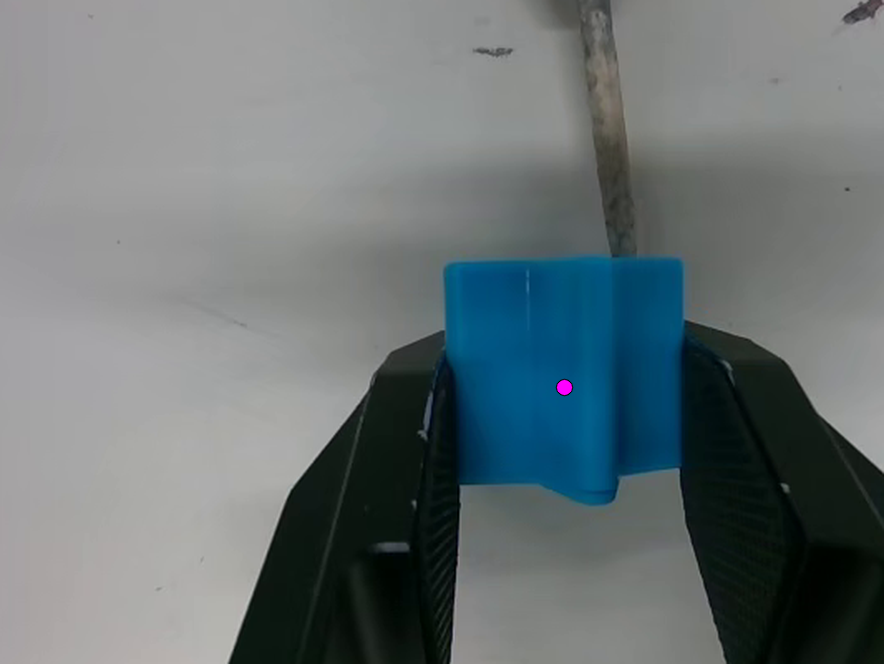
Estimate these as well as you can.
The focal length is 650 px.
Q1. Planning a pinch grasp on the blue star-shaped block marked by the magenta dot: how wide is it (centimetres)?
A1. about 2.9 cm

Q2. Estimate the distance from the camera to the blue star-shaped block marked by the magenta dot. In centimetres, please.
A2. about 7.8 cm

